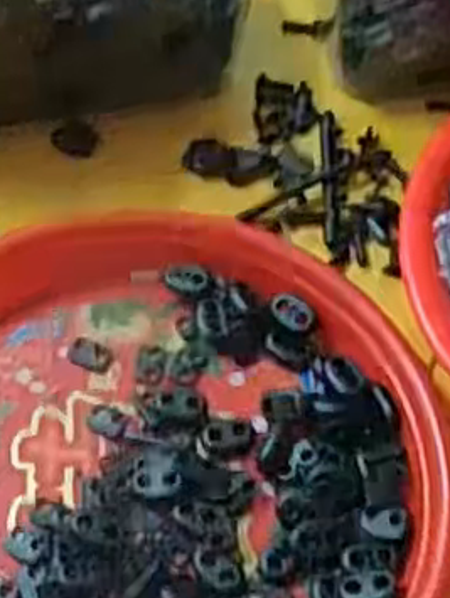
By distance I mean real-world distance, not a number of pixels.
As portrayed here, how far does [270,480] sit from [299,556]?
1.31 inches

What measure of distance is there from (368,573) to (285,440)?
6.6cm

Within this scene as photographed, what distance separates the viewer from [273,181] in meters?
0.50

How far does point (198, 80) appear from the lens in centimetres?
53.4

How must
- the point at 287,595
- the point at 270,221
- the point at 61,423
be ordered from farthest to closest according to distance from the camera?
the point at 270,221
the point at 61,423
the point at 287,595

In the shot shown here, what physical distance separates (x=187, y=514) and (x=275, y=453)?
4.4 centimetres

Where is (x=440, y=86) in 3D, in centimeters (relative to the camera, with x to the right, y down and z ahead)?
(10.1, -9.9, 52.8)

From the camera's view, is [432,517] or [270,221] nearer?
[432,517]

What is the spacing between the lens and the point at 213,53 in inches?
20.92

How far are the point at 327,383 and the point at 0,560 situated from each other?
0.15 metres

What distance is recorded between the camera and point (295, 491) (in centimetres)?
41.0

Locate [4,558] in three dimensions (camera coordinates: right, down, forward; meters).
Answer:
(-0.084, 0.099, 0.396)

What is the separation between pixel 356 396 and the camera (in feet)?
1.40

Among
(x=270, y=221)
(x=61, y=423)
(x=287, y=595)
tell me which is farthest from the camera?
(x=270, y=221)

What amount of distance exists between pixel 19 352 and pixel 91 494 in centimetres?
7.5

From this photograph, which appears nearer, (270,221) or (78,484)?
(78,484)

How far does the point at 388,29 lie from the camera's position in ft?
1.71

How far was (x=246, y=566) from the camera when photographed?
0.40 m

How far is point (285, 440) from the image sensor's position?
423mm

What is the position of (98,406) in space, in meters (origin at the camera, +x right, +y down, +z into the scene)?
(-0.052, 0.044, 0.435)

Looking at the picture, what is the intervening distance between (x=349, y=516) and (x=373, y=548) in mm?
15

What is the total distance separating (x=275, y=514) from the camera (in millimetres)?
406

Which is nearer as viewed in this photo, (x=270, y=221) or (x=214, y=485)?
(x=214, y=485)
